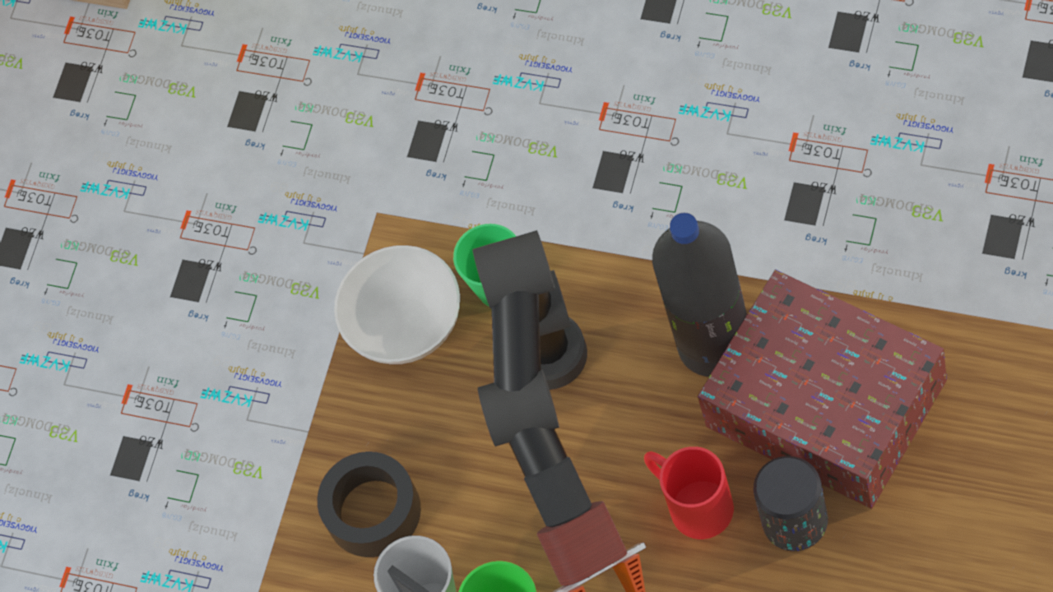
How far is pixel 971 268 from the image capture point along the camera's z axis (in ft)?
14.07

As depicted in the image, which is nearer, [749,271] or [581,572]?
[581,572]

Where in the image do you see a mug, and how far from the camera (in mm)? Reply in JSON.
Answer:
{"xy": [694, 491], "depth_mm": 3489}

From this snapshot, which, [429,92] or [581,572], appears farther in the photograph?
[429,92]

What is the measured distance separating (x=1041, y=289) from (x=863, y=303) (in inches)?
30.42

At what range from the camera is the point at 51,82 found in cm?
466.5

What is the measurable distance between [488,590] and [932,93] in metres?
1.33

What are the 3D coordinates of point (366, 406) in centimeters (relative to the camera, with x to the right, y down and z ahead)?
(-18.7, 12.9, 360.5)

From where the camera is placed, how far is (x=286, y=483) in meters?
4.32

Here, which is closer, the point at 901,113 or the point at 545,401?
the point at 545,401

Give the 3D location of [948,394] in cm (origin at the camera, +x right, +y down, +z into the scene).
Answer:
(47.9, 11.1, 349.3)

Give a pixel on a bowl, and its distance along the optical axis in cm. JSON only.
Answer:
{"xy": [397, 304], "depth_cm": 365.0}

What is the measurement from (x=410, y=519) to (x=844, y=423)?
50.6cm

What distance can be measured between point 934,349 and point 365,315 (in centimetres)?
68.2

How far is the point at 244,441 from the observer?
171.62 inches

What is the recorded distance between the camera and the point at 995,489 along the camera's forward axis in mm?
3436

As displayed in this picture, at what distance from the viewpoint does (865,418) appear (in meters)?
3.40

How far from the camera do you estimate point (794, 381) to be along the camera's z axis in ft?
11.25

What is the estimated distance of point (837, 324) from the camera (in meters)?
3.45
